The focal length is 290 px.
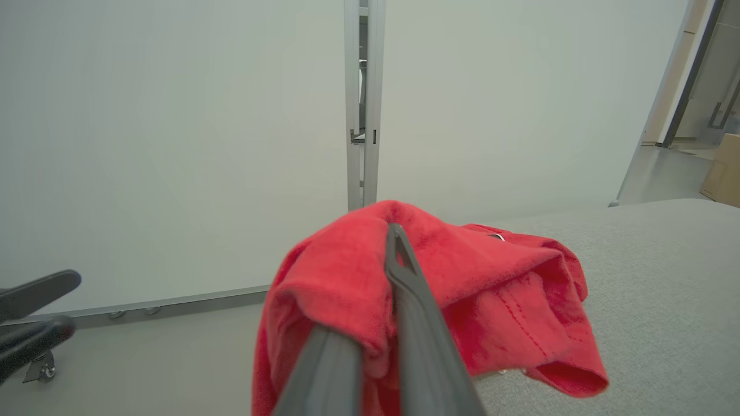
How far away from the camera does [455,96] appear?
2.377 feet

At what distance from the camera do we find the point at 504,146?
0.826m

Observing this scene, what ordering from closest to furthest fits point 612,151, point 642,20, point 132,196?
point 132,196 → point 642,20 → point 612,151

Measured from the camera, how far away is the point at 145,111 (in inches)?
22.12

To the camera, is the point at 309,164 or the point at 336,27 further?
the point at 309,164

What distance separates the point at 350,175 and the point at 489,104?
42.2cm

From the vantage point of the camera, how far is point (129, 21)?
1.633ft

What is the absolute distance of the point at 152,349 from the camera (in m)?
0.659

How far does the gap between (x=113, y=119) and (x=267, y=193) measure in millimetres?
335

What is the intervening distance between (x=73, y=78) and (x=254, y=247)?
499 mm

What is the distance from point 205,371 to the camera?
2.030ft

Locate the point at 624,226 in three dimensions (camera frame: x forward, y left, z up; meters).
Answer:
(0.542, -0.501, -0.038)

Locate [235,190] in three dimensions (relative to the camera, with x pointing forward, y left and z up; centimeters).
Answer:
(67.4, 32.1, 3.8)

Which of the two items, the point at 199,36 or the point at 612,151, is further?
the point at 612,151

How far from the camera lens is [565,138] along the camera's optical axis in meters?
0.875

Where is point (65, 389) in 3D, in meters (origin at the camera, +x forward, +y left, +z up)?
(0.554, 0.647, -0.389)

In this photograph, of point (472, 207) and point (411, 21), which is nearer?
point (411, 21)

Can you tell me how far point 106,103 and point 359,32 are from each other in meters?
0.539

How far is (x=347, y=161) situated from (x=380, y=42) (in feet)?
0.925

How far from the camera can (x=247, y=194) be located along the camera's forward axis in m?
0.685

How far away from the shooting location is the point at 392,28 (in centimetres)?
62.3

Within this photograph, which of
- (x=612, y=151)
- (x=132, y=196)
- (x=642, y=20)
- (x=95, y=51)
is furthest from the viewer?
(x=612, y=151)

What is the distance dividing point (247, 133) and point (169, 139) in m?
0.160
